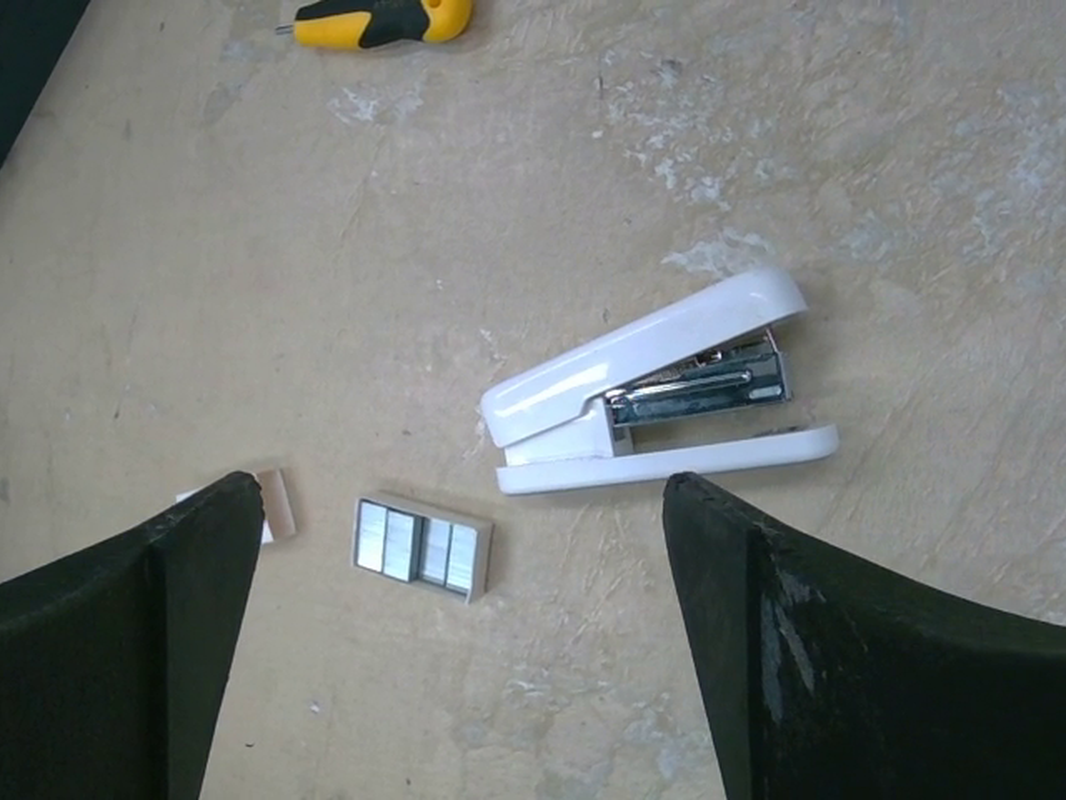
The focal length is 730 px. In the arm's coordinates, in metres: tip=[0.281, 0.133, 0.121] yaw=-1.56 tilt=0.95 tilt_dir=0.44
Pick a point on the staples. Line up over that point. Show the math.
Staples: at (417, 542)
Spot straight below the gripper: (605, 445)
Offset right in the image: about -0.080 m
Offset up in the image: about -0.043 m
Image right, in the arm's axes = (cos(yaw), sin(yaw)) = (cos(-1.56), sin(-1.56)) = (0.011, -1.000)
Image up, in the arm's axes = (-sin(yaw), cos(yaw)) = (1.000, 0.011)
Move = offset right * image right + offset up * image up = -0.080 * (0.011, -1.000) + (-0.043) * (1.000, 0.011) = (-0.044, 0.080) m
New position = tip + move = (0.281, 0.133) + (-0.044, 0.080) = (0.237, 0.213) m
Distance to move = sqrt((-0.044)^2 + 0.080^2) = 0.091 m
Lined up before the move (within 0.02 m)? 0.091 >= 0.02, so no
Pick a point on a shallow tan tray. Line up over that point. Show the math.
Shallow tan tray: at (468, 570)
Spot straight below the gripper: (605, 445)
Offset right in the image: about -0.059 m
Offset up in the image: about -0.051 m
Image right, in the arm's axes = (cos(yaw), sin(yaw)) = (cos(-1.56), sin(-1.56)) = (0.011, -1.000)
Image up, in the arm's axes = (-sin(yaw), cos(yaw)) = (1.000, 0.011)
Move = offset right * image right + offset up * image up = -0.059 * (0.011, -1.000) + (-0.051) * (1.000, 0.011) = (-0.052, 0.058) m
New position = tip + move = (0.281, 0.133) + (-0.052, 0.058) = (0.229, 0.191) m
Distance to move = sqrt((-0.052)^2 + 0.058^2) = 0.078 m
Lined up before the move (within 0.02 m)? 0.078 >= 0.02, so no
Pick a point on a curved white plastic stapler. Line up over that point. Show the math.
Curved white plastic stapler: at (650, 375)
Spot straight below the gripper: (605, 445)
Offset right in the image: about 0.014 m
Offset up in the image: about 0.021 m
Image right, in the arm's axes = (cos(yaw), sin(yaw)) = (cos(-1.56), sin(-1.56)) = (0.011, -1.000)
Image up, in the arm's axes = (-sin(yaw), cos(yaw)) = (1.000, 0.011)
Move = offset right * image right + offset up * image up = 0.014 * (0.011, -1.000) + 0.021 * (1.000, 0.011) = (0.021, -0.014) m
New position = tip + move = (0.281, 0.133) + (0.021, -0.014) = (0.302, 0.119) m
Distance to move = sqrt(0.021^2 + (-0.014)^2) = 0.025 m
Lined up before the move (within 0.02 m)? 0.025 >= 0.02, so no
